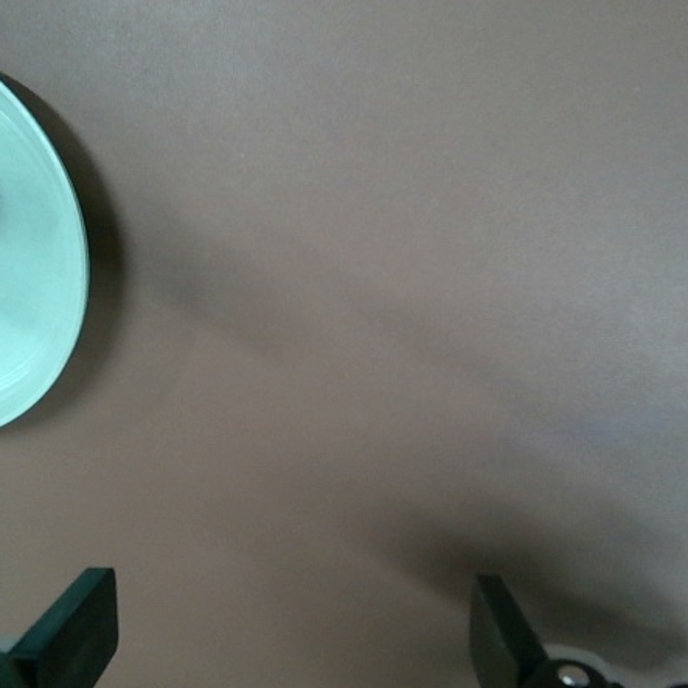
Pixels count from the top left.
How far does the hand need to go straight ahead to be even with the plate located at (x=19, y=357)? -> 15.6 cm forward.
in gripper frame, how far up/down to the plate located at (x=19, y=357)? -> 6.0 cm up.
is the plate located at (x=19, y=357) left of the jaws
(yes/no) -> yes
